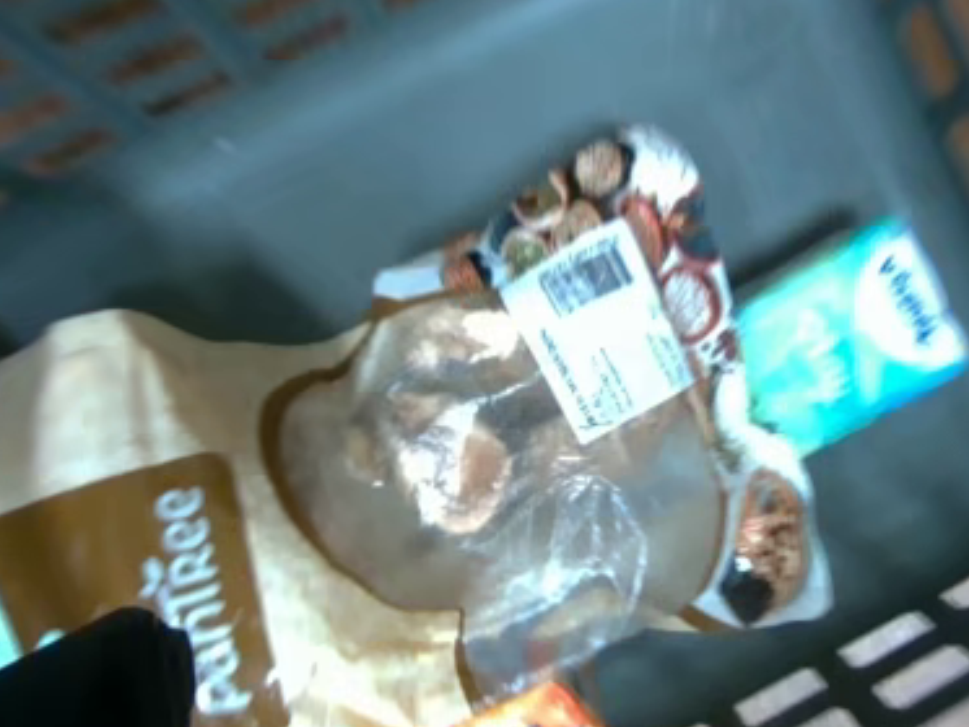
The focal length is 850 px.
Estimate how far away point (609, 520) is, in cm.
23.0
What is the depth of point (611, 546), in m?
0.23
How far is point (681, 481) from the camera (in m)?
0.23
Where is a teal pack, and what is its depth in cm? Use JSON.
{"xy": [853, 338], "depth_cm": 25.0}
